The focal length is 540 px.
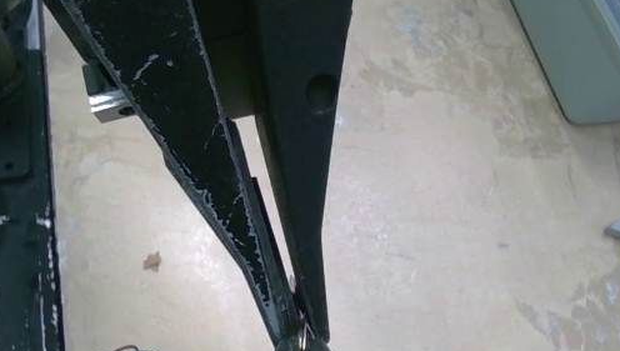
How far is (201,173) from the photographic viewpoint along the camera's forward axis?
0.124 m

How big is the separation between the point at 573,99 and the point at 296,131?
0.495 meters

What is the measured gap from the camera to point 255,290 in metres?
0.146

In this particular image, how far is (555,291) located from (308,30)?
0.438 metres

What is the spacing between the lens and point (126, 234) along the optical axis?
42.9 cm

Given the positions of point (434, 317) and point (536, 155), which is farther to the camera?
point (536, 155)

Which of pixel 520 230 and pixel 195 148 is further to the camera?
pixel 520 230

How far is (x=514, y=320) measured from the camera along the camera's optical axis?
44.9 centimetres

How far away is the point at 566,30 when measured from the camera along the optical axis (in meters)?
0.535

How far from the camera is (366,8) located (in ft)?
1.936

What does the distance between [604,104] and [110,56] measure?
52.3cm

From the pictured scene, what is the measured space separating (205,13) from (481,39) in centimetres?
53.5

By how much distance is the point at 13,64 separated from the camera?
1.483 ft

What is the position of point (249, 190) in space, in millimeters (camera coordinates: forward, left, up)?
(133, 15, -4)

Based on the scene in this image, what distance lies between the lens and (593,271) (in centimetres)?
48.5

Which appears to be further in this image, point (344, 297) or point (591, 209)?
point (591, 209)

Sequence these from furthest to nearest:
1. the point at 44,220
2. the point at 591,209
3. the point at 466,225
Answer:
1. the point at 591,209
2. the point at 466,225
3. the point at 44,220

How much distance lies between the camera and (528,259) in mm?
480

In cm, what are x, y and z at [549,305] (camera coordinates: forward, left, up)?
(46.1, -20.8, -11.3)

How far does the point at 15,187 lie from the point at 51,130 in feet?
0.198

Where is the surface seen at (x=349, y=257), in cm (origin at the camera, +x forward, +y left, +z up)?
(45.1, -3.3, -6.9)

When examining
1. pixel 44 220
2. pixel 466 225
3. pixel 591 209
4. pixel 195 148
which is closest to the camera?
pixel 195 148

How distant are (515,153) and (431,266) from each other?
6.15 inches
